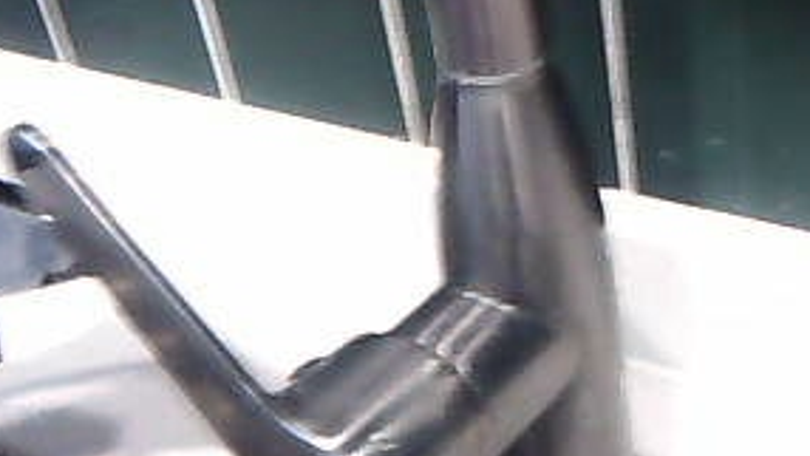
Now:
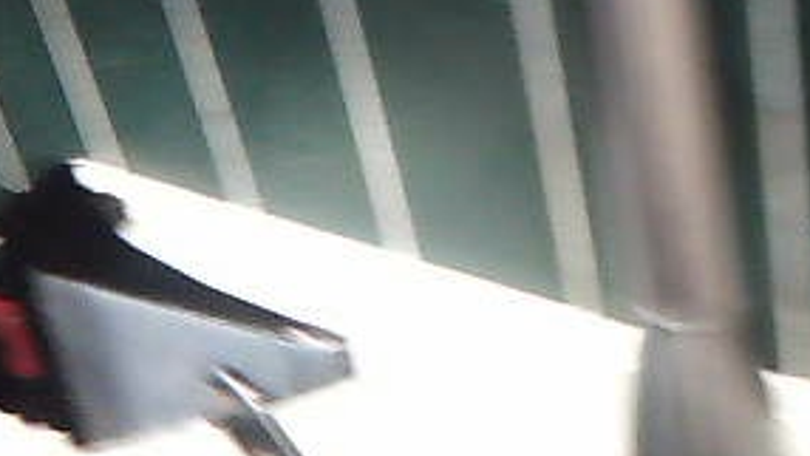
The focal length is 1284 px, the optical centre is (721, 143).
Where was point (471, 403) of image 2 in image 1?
[297, 245]
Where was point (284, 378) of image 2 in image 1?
moved
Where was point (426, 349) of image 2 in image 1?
[250, 192]
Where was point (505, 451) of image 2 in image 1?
[332, 291]
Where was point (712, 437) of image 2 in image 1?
[520, 196]
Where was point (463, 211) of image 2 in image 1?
[284, 45]
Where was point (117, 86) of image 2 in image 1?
out of view
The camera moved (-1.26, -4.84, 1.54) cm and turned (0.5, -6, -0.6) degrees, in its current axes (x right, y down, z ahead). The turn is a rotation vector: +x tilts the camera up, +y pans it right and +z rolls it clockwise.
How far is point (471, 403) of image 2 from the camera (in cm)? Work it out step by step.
Match in image 1: (297, 245)
Lens distortion: small
Without the rotation = (297, 245) rotated by (-0.5, 6, 0.6) degrees = (440, 250)
Parallax in y = 250 - 403 = -153 px
Pixels from centre = 250 - 143 = 107 px
Depth = (focal length × move down - pixels from centre × move ahead) / parallax = (1284 × (-4.84) - 107 × 1.54) / (-153) = (-6214.56 - 164.78) / (-153) = -6379.34 / (-153) = 41.7 cm
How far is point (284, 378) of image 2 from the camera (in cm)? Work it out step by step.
Match in image 1: it moved, so can't triangulate
Estimated depth ≈ 26.3 cm
